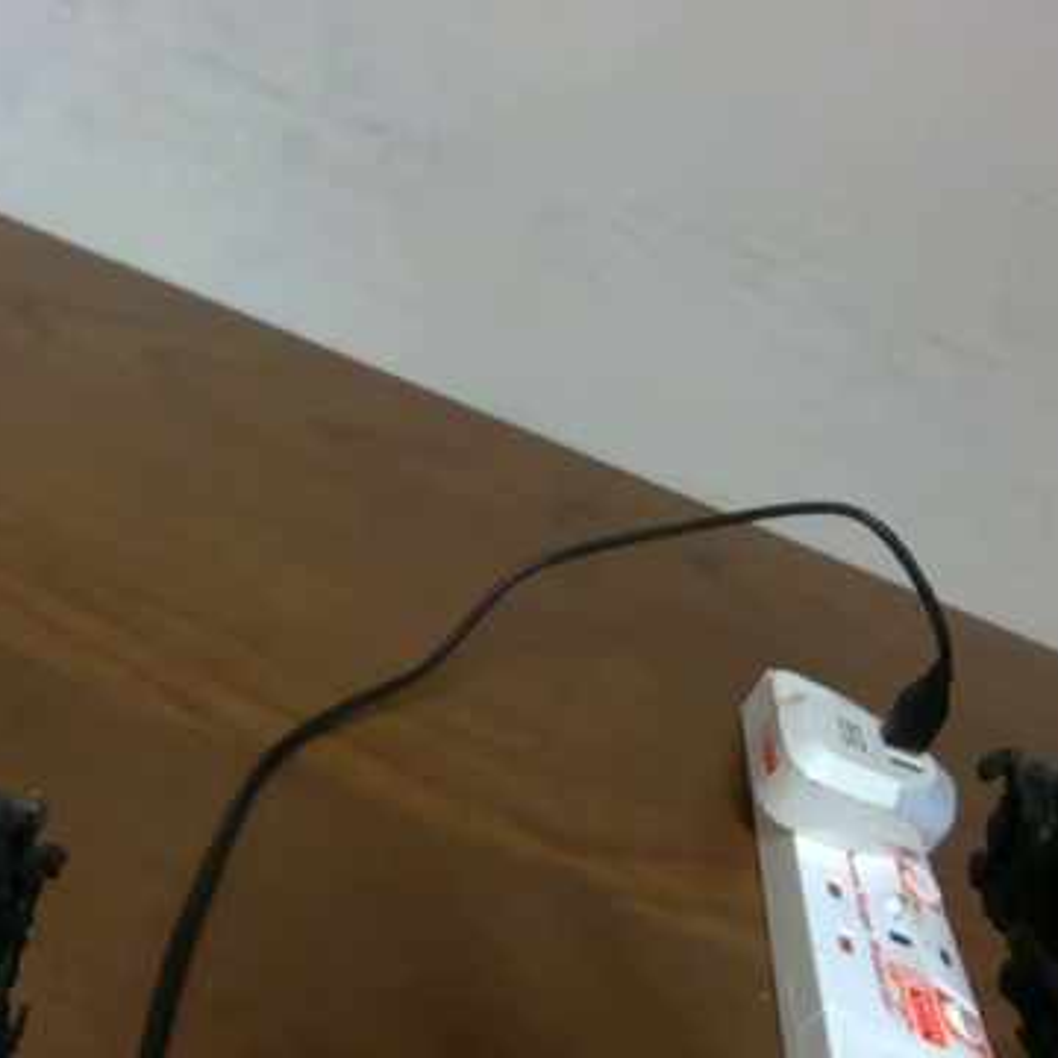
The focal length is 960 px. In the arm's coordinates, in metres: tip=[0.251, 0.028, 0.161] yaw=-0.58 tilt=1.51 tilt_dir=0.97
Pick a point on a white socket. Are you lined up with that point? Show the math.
White socket: pixel (880, 956)
Going straight down, the gripper lands: below the picture
Error right in the picture ≈ 0.178 m
Error up in the picture ≈ 0.132 m
Picture right, in the arm's axes = (cos(yaw), sin(yaw)) = (cos(-0.58), sin(-0.58)) = (0.836, -0.548)
Picture up, in the arm's axes = (-sin(yaw), cos(yaw)) = (0.548, 0.836)
Move = error right × picture right + error up × picture up = 0.178 × (0.836, -0.548) + 0.132 × (0.548, 0.836) = (0.221, 0.013) m
Goal = tip + move = (0.251, 0.028) + (0.221, 0.013) = (0.472, 0.041) m
Length of the move = √(0.221² + 0.013²) = 0.221 m
Lined up (within 0.02 m)? 0.221 ≥ 0.02, so no
